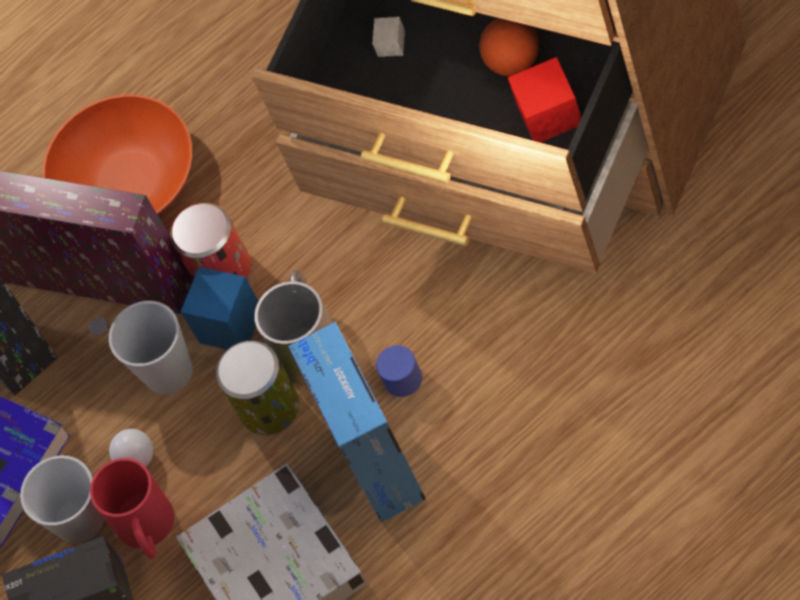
Taking 2 m as the threshold, is the box at (357, 422) beyond it from the camera?
Yes.
The bowl at (123, 148) is how far from the camera? Answer in metres. Roughly is fine. Reply in plain English.
Roughly 3.7 m from the viewpoint.
Depth to the cylinder at (399, 371), please. Answer in metres. Roughly is fine. Reply in plain English.
Roughly 3.5 m from the viewpoint.
From where this photo was taken, how far away is pixel (636, 469)? Answer in metres. Roughly is fine. Reply in plain English.
I'd say 3.4 m.
